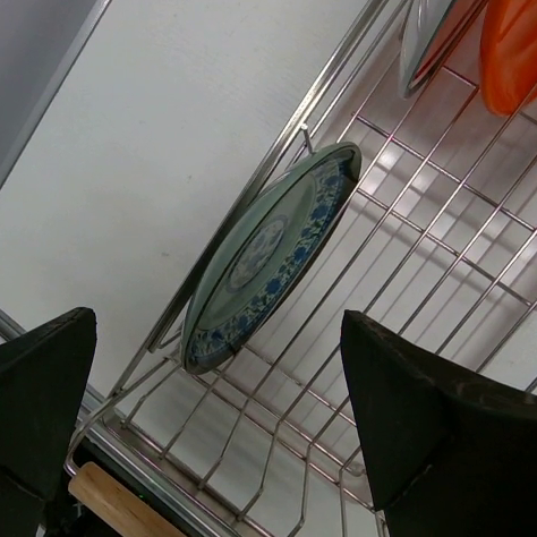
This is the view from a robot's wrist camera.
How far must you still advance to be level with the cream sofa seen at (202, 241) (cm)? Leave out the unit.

not in frame

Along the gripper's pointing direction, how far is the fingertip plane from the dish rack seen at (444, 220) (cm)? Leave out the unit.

14.2

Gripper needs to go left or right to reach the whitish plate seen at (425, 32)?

right

